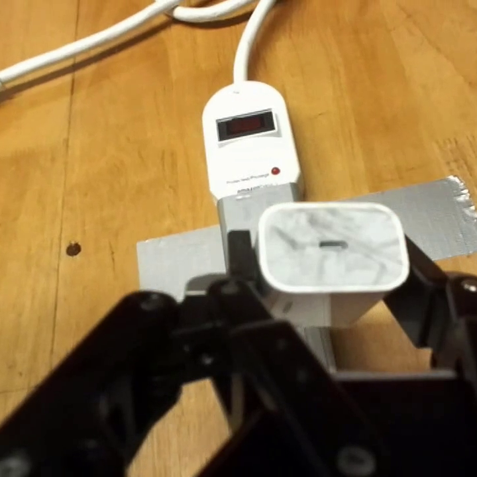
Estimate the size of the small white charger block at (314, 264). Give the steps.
Physical span ≈ 4.2 cm
Opposite edges: (259, 264), (408, 264)
Span in the image = 408 - 259 = 149 px
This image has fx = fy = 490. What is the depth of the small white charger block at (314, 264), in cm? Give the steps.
Distance = focal length · physical span / span in the image = 490 · 4.2 / 149 = 13.8 cm
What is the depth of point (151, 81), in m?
0.350
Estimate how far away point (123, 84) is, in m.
0.355
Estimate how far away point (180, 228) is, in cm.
29.1
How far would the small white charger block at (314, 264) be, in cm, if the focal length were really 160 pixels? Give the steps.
Distance = focal length · physical span / span in the image = 160 · 4.2 / 149 = 4.5 cm
